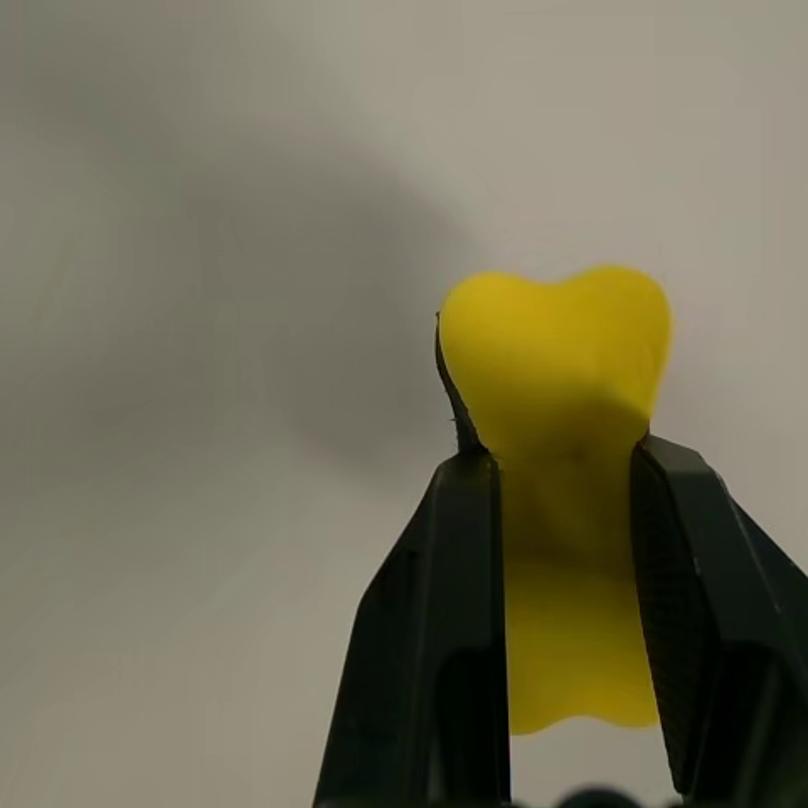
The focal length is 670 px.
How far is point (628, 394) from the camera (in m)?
0.091
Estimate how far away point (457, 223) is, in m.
0.189
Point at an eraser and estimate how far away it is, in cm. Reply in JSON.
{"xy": [559, 406], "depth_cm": 9.0}
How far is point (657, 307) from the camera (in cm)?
9.7
